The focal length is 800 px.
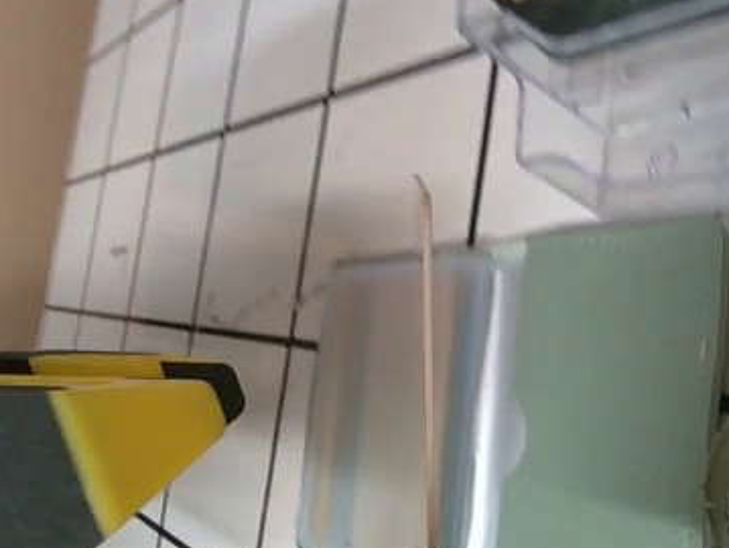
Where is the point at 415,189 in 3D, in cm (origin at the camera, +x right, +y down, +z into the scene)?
(1.7, -2.8, 26.8)

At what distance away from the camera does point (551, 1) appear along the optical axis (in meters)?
0.168

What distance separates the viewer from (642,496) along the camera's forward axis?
0.553 feet

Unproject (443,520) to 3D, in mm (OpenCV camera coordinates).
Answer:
(22, 68, 216)

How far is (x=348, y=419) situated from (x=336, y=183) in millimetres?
98

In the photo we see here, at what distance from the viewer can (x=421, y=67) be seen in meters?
0.279

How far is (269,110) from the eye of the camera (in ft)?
1.228

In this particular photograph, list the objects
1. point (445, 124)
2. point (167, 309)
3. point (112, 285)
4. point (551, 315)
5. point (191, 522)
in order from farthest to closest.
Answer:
point (112, 285), point (167, 309), point (191, 522), point (445, 124), point (551, 315)

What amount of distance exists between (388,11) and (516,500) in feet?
0.624

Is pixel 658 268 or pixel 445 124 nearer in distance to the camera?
pixel 658 268

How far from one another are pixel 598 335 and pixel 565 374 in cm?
1.3

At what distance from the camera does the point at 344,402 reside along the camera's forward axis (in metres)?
0.263

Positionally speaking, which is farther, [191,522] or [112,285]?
[112,285]

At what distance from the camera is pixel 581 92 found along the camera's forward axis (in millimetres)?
214

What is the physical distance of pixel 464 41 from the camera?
0.262 m

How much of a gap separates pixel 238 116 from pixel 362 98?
0.112 meters

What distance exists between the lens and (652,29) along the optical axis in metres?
0.164
